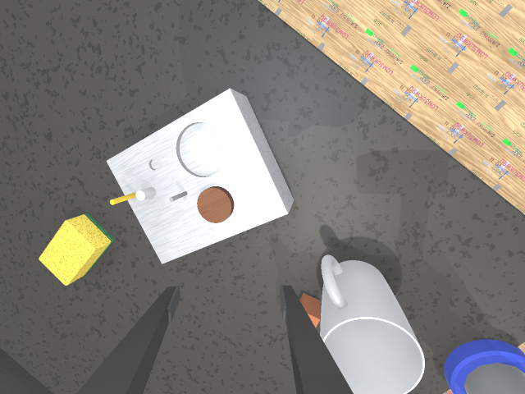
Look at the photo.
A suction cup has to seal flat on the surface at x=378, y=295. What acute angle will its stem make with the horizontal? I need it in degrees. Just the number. 2
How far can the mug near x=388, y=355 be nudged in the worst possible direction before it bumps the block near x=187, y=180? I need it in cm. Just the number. 5.9
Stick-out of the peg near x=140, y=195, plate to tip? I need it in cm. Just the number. 1.9
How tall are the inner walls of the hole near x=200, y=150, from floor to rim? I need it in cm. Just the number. 0.7
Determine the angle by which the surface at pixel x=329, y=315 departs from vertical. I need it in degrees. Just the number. 1
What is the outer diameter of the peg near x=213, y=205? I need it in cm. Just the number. 3.6
